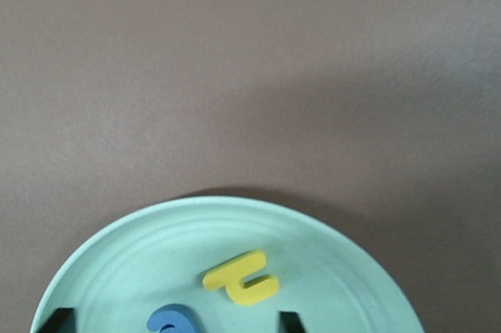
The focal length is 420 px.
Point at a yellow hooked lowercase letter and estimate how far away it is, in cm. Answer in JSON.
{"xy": [240, 274], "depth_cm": 20.8}
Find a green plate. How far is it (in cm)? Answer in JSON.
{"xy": [341, 306], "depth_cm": 21.0}
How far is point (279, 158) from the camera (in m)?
0.211
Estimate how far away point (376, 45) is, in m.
0.199
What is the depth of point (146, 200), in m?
0.223
